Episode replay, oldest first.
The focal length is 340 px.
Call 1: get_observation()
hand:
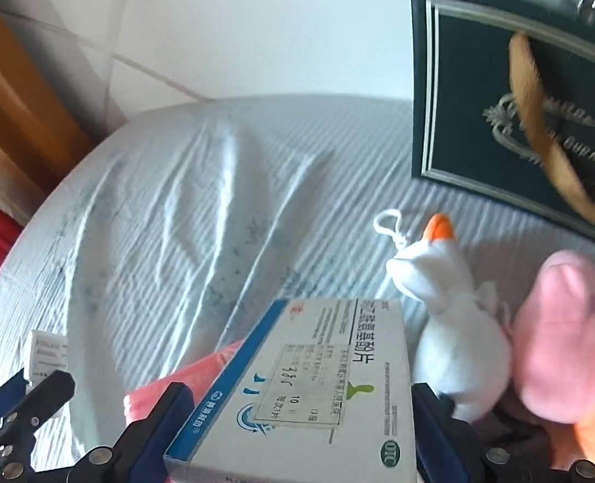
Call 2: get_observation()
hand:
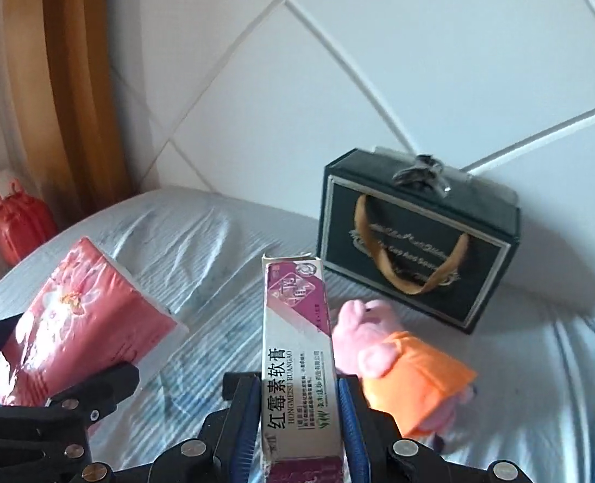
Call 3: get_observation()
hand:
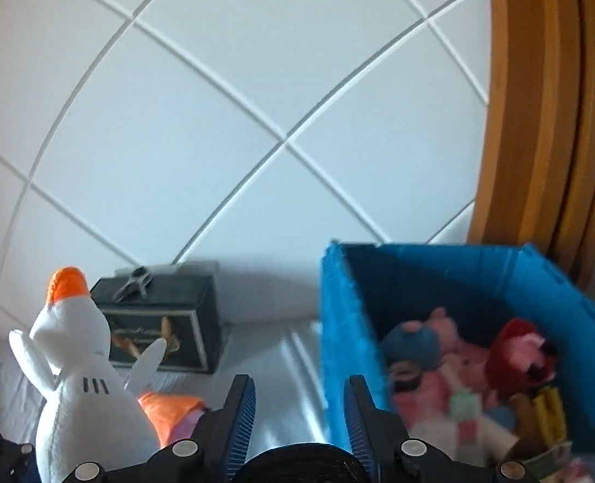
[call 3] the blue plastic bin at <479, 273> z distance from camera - 21.7 inches
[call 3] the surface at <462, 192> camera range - 29.1 inches
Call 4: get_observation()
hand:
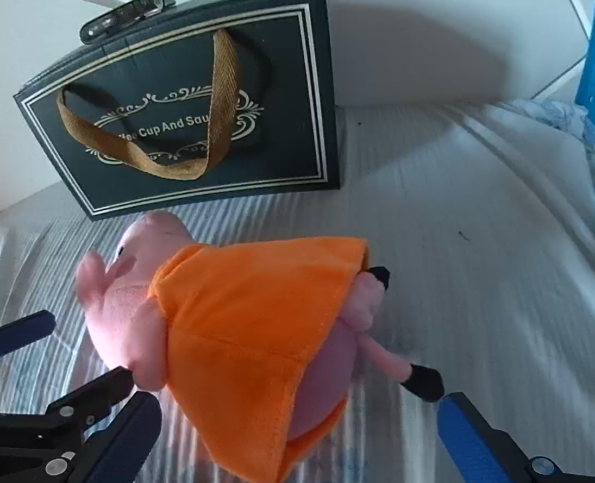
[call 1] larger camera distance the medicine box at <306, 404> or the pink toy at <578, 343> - the pink toy
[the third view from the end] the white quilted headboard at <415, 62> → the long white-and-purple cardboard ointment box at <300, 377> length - 19.7 inches
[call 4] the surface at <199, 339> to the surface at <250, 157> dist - 7.1 inches
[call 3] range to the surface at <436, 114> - 25.9 inches
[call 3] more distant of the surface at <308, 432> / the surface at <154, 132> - the surface at <154, 132>
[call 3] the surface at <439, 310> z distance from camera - 21.9 inches
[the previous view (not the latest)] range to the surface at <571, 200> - 24.4 inches
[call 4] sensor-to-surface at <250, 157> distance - 10.7 inches
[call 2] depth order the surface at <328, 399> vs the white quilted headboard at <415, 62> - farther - the white quilted headboard at <415, 62>
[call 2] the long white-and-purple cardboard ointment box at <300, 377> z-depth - 4.3 inches
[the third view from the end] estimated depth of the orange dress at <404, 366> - 12.1 inches
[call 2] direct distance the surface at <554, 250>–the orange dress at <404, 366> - 15.8 inches
